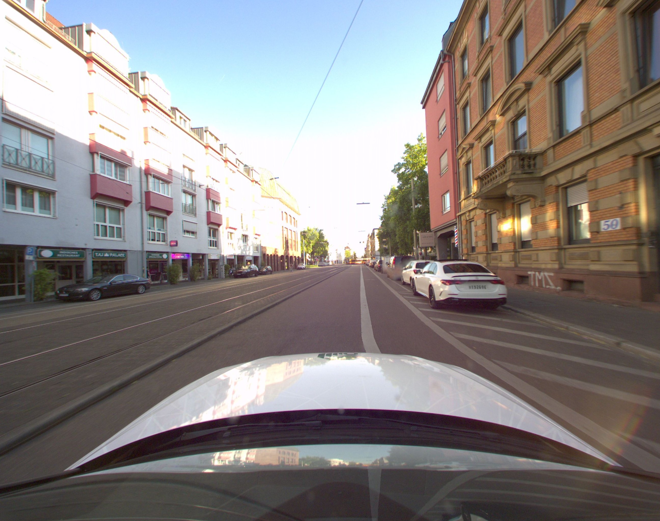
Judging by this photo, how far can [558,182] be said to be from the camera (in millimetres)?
8521

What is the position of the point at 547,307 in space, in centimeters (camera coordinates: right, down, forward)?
(583, 132, 677)

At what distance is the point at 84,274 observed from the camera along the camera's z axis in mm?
18717

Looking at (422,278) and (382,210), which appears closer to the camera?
(422,278)

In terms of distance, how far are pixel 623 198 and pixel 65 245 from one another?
25.4 metres

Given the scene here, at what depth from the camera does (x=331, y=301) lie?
9324 mm

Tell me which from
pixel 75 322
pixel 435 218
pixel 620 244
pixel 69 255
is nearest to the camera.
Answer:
pixel 620 244

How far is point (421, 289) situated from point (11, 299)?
2332 centimetres

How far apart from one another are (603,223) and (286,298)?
10.4m

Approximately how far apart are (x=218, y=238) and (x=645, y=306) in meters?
34.0

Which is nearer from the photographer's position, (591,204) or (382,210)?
(591,204)

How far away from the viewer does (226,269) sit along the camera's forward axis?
3204 cm

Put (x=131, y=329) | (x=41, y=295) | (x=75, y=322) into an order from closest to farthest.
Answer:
(x=131, y=329), (x=75, y=322), (x=41, y=295)

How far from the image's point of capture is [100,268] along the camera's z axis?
19.8 meters

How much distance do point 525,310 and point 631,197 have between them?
3798mm

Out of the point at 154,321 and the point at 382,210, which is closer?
the point at 154,321

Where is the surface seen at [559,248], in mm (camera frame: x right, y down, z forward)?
(7870, -367, 8662)

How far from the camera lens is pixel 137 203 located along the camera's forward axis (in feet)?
66.0

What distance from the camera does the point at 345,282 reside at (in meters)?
17.3

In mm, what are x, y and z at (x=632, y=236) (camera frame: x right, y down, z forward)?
(7594, -553, 6294)

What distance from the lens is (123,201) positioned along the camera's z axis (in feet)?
61.0

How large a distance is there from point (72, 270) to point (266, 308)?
70.3 feet

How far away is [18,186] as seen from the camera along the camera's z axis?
13.2 metres
